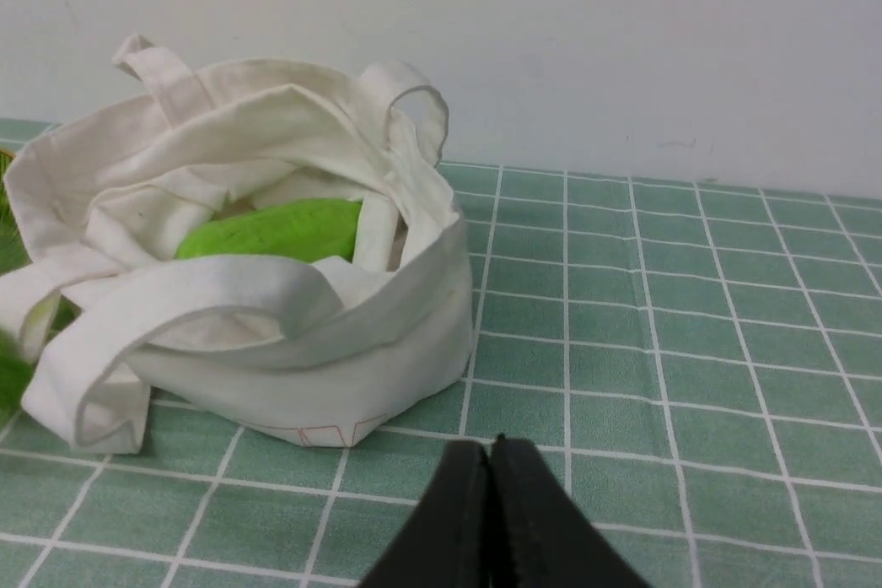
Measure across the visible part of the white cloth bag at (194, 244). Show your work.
Physical size ≈ 18.9 cm
Endpoints: (24, 244), (465, 244)
Apparent size = 465 − 24 = 441 px
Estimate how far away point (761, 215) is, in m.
0.576
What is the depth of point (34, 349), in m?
0.307
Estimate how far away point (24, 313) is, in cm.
30.1
